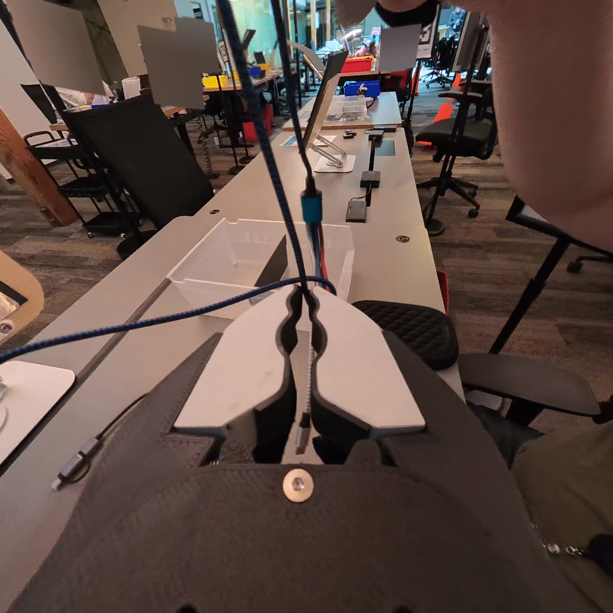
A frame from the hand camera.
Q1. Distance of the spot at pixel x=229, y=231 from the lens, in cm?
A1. 58.1 centimeters

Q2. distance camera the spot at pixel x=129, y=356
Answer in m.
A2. 0.444 meters

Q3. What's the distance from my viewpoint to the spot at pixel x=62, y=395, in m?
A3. 0.395 meters

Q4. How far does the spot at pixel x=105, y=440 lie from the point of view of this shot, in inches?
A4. 13.7 inches

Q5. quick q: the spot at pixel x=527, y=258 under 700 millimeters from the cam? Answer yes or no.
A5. No

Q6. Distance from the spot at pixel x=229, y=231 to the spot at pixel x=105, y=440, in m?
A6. 0.433 meters

